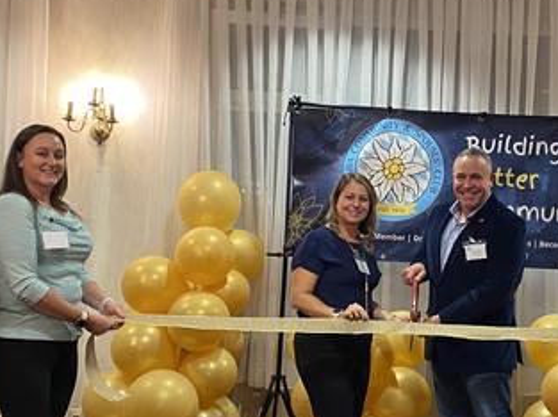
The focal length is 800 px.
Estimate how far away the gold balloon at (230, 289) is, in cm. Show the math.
Edges: (246, 277), (226, 306)
Physical span ≈ 17.0 cm
Span in the image = √((246 − 226)² + (306 − 277)²) = 35 px
Distance from the camera = focal length × physical span ÷ span in the image = 800 × 17.0 ÷ 35 = 388.6 cm
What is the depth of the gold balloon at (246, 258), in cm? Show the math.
Edges: (244, 229), (252, 281)
Physical span ≈ 26.3 cm
Span in the image = √((252 − 244)² + (281 − 229)²) = 53 px
Distance from the camera = focal length × physical span ÷ span in the image = 800 × 26.3 ÷ 53 = 397.0 cm
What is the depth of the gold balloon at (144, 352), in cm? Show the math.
Edges: (110, 352), (178, 352)
Physical span ≈ 30.8 cm
Span in the image = 178 − 110 = 68 px
Distance from the camera = focal length × physical span ÷ span in the image = 800 × 30.8 ÷ 68 = 362.4 cm
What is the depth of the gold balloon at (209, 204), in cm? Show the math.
Edges: (176, 200), (241, 200)
Physical span ≈ 31.9 cm
Span in the image = 241 − 176 = 65 px
Distance from the camera = focal length × physical span ÷ span in the image = 800 × 31.9 ÷ 65 = 392.6 cm
